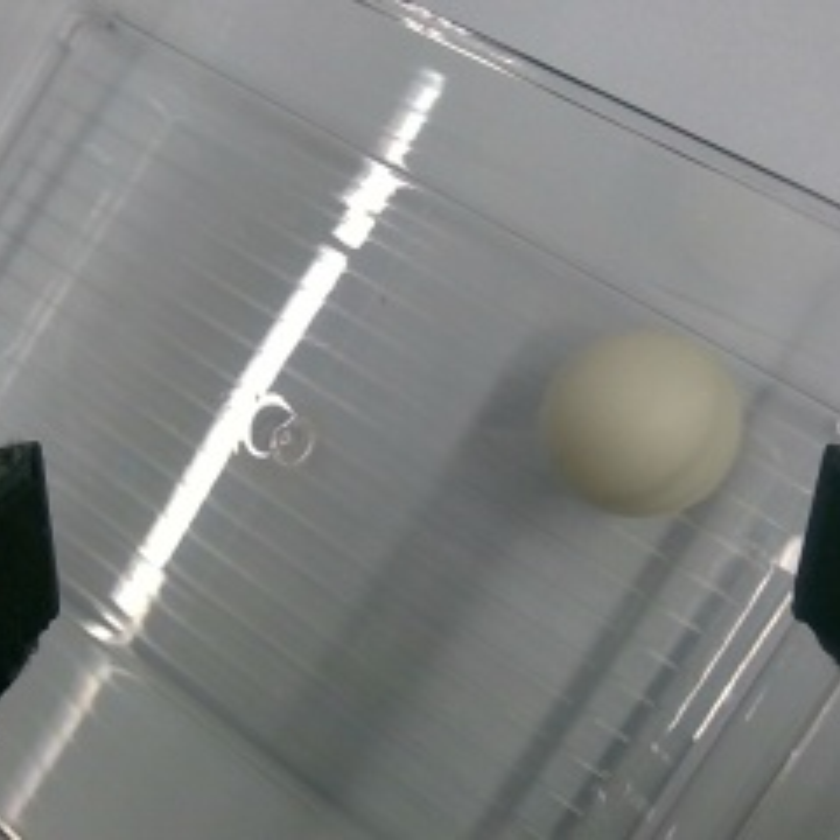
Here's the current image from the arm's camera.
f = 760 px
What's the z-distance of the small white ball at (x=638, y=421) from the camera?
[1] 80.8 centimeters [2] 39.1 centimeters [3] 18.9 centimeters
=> [3] 18.9 centimeters
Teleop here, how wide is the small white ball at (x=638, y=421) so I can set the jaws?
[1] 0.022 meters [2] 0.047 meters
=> [2] 0.047 meters
